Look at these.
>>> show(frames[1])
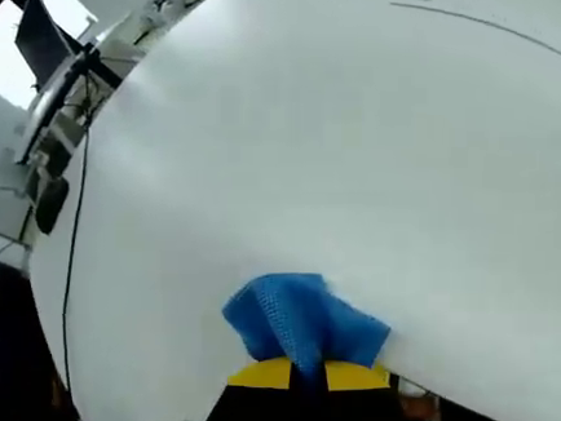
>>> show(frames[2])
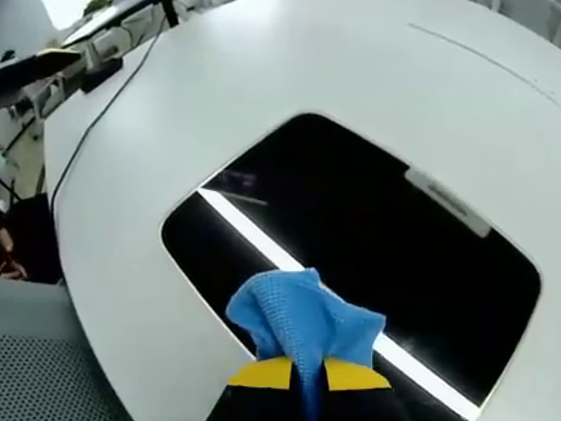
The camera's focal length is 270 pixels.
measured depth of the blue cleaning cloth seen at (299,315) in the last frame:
10.3 cm
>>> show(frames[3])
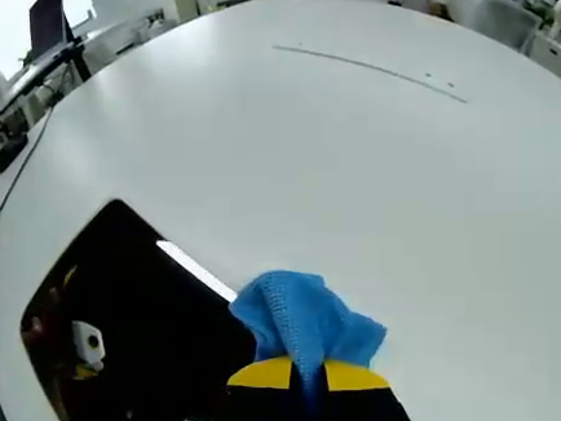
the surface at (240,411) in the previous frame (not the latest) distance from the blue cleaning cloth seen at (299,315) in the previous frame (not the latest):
4.7 cm
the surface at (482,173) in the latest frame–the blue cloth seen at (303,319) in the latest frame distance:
20.5 cm
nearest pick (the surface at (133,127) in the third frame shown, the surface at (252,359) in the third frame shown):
the surface at (252,359) in the third frame shown
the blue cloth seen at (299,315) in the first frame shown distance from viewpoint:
10.5 cm
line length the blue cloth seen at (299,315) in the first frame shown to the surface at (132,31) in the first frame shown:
498.1 cm
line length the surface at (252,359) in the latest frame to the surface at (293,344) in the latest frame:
3.9 cm
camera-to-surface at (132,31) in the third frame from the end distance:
324.4 cm
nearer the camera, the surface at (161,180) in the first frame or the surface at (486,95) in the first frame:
the surface at (486,95) in the first frame
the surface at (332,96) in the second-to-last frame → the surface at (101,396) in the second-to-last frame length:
30.8 cm
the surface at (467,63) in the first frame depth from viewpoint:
16.0 cm
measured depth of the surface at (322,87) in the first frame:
20.1 cm
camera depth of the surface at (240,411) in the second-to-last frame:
6.4 cm
